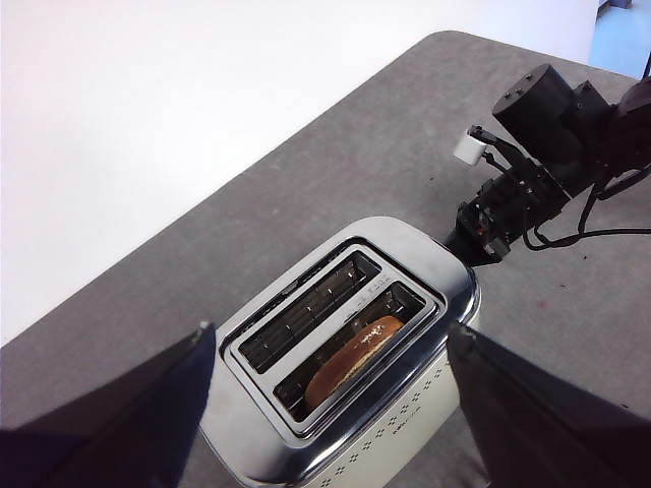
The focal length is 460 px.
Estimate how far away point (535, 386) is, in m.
0.092
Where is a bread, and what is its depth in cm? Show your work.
Pixel: (347, 361)
Endpoints: (305, 401), (392, 317)
Size in pixels = sqrt((392 - 305)**2 + (401 - 317)**2) = 121 px
Real size ~ 9.8 cm
Depth = focal length * real size / size in pixels = 460 * 9.8 / 121 = 37.3 cm
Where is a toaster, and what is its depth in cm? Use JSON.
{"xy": [380, 268], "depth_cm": 41.8}
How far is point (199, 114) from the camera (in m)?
0.727
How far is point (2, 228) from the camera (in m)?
0.619
